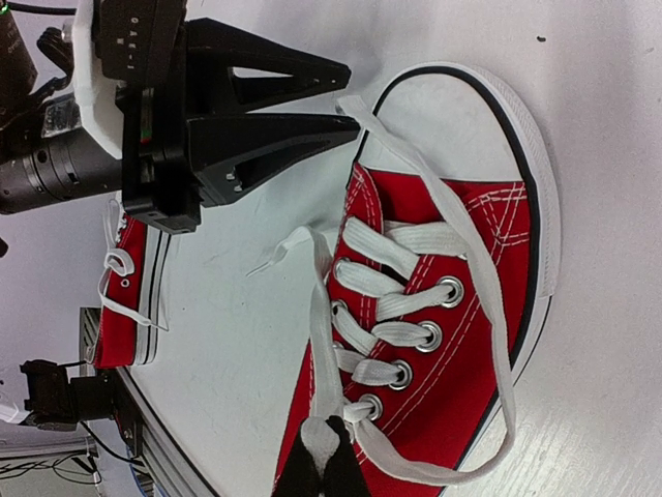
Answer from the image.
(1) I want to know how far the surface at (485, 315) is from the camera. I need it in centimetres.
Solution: 10.3 centimetres, roughly.
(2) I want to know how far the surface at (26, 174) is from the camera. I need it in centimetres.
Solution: 13.2 centimetres, roughly.
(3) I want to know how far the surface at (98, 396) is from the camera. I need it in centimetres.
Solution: 38.6 centimetres, roughly.
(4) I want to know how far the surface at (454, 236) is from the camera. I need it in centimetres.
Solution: 10.6 centimetres, roughly.
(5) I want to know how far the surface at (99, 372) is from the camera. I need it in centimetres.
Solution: 43.1 centimetres, roughly.
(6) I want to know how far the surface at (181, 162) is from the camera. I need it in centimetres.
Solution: 13.0 centimetres, roughly.
